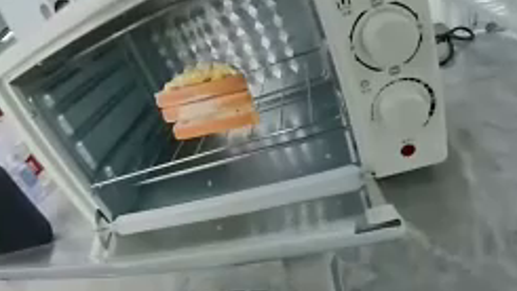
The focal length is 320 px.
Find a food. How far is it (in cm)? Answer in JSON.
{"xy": [207, 104], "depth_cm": 32.8}
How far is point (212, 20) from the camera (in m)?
0.484
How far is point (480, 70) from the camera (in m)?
0.408
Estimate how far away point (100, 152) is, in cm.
39.9
